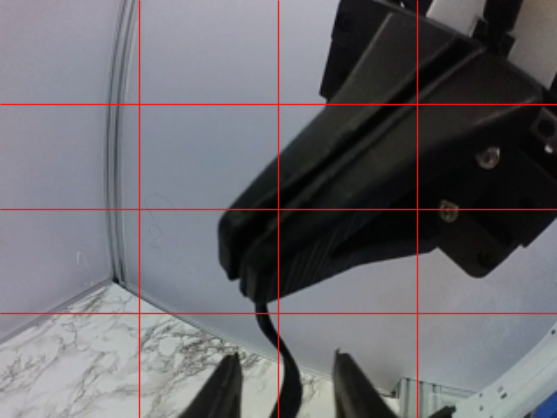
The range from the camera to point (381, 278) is 18.1 inches.
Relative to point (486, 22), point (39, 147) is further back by 14.2 inches.
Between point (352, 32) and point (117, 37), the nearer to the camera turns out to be point (352, 32).
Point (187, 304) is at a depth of 25.2 inches.
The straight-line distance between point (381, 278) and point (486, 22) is 17.4 inches.
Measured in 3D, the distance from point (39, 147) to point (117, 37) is 11.5 inches.
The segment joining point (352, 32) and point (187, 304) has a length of 26.2 inches.
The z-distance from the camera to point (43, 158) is 17.1 inches.
